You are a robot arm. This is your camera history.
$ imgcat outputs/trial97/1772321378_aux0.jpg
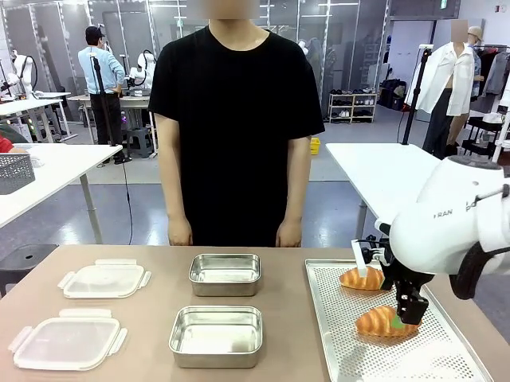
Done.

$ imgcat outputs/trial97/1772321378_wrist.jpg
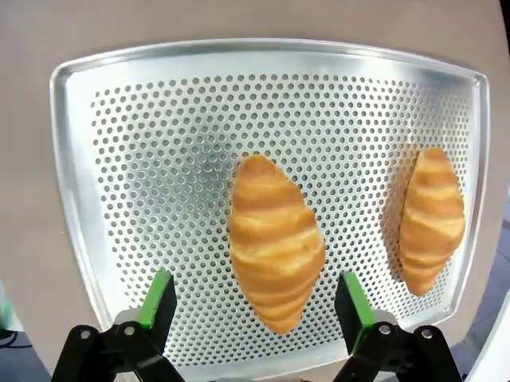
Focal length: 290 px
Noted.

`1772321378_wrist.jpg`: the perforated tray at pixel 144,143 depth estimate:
19.3 cm
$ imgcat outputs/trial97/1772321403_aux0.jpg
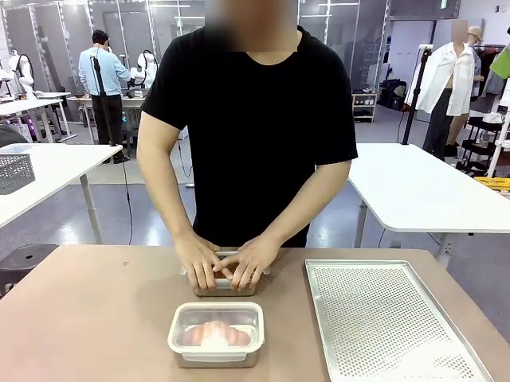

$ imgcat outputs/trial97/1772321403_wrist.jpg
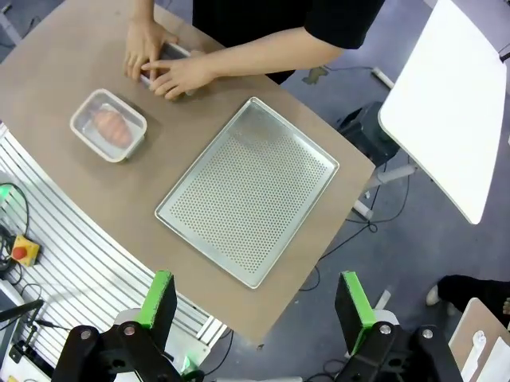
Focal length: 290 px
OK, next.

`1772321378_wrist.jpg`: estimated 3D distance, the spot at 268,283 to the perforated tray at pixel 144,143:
13.1 cm
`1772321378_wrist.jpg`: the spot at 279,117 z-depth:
20.4 cm
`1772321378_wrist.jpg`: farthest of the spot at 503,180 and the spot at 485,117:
The spot at 503,180
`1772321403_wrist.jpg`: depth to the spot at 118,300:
74.0 cm
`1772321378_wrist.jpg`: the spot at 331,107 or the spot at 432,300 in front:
The spot at 331,107
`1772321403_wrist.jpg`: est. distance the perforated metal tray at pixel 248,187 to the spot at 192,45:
44.7 cm
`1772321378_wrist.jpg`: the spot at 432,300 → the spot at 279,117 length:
28.6 cm
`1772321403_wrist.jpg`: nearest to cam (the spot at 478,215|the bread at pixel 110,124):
The bread at pixel 110,124
